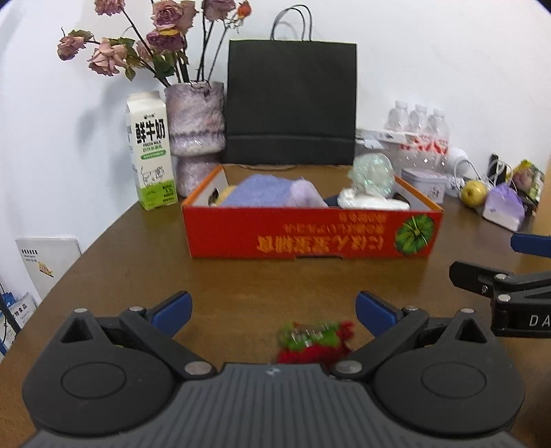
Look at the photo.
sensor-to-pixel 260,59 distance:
40.9 cm
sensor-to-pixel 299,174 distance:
48.6 cm
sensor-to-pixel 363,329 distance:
20.7 cm
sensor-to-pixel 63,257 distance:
69.1 cm
